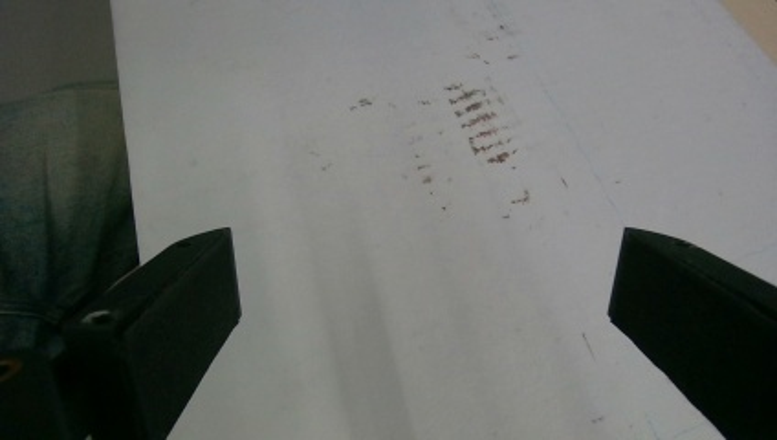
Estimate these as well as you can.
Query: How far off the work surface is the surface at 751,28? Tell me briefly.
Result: It's 0.0 inches up.
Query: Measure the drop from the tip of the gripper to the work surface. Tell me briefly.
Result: The tips are 5.2 inches up.
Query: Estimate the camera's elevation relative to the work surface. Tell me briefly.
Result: The camera is at 9.3 inches.
